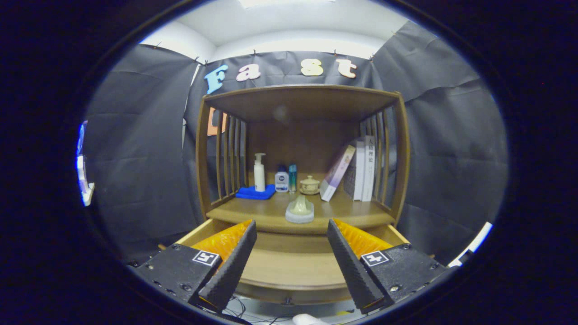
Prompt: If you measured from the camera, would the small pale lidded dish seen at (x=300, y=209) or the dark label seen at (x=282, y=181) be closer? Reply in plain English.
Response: Between the small pale lidded dish seen at (x=300, y=209) and the dark label seen at (x=282, y=181), the one closer to the camera is the small pale lidded dish.

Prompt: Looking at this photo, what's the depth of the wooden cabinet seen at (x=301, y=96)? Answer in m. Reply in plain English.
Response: The wooden cabinet seen at (x=301, y=96) sits 0.360 m from the camera.

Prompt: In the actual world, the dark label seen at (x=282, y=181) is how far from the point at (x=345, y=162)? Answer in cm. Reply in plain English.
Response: The distance from the dark label seen at (x=282, y=181) to the point at (x=345, y=162) is 28.7 cm.

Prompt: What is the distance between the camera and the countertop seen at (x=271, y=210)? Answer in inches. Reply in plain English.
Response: From the lens, the countertop seen at (x=271, y=210) is about 16.5 in away.

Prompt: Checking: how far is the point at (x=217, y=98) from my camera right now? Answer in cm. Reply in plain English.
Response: Looking through the camera, the point at (x=217, y=98) is about 33.0 cm away.

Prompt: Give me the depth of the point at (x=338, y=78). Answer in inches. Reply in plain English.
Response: In this image, the depth of the point at (x=338, y=78) is roughly 39.7 in.

